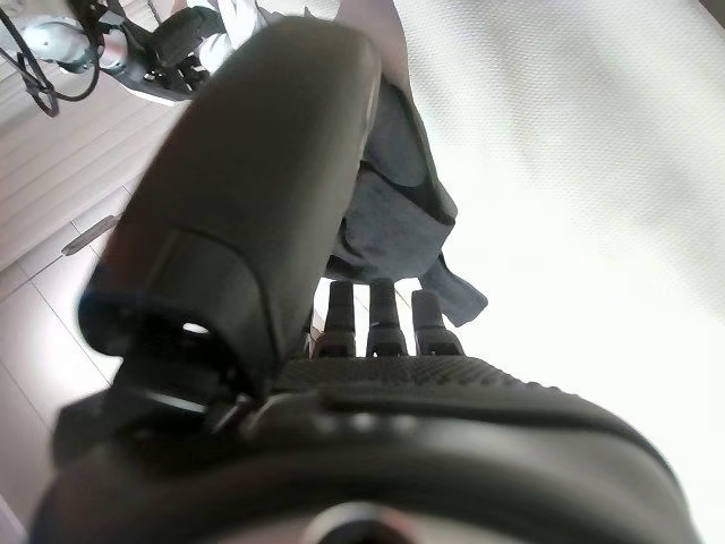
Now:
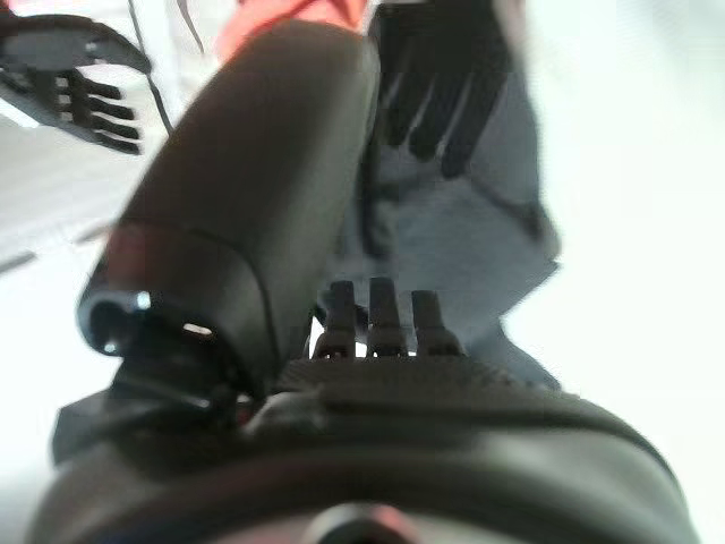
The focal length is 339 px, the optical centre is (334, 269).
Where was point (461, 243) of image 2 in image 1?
[378, 208]
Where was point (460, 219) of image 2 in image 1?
[374, 193]
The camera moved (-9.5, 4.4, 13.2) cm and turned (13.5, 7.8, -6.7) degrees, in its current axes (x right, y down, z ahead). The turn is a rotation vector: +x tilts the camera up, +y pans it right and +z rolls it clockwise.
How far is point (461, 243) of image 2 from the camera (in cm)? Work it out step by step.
Same point in image 1: (378, 208)
Lens distortion: small
Corrected for the turn = (378, 208) rotated by (-13.5, -7.8, 6.7) degrees = (333, 291)
Parallax in x = 333 − 461 = -128 px
Pixels from centre = 333 − 334 = -1 px
Depth = (focal length × move right − pixels from centre × move ahead) / parallax = (339 × (-9.5) − (-1) × 13.2) / (-128) = (-3220.5 − (-13.2)) / (-128) = -3207.3 / (-128) = 25.1 cm
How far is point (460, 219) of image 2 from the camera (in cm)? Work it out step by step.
Same point in image 1: (374, 193)
Lens distortion: small
Corrected for the turn = (374, 193) rotated by (-13.5, -7.8, 6.7) degrees = (331, 277)
Parallax in x = 331 − 460 = -129 px
Pixels from centre = 331 − 334 = -3 px
Depth = (focal length × move right − pixels from centre × move ahead) / parallax = (339 × (-9.5) − (-3) × 13.2) / (-129) = (-3220.5 − (-39.6)) / (-129) = -3180.9 / (-129) = 24.7 cm
